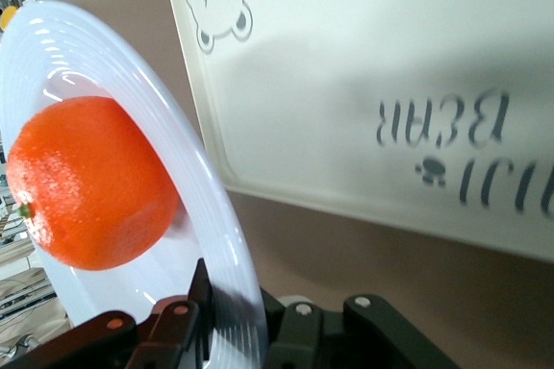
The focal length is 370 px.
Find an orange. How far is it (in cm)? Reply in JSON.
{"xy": [93, 184], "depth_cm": 14.8}
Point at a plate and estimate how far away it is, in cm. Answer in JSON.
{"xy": [59, 54], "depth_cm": 17.0}
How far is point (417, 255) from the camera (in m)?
0.262
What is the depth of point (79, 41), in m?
0.150
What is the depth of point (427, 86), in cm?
22.2
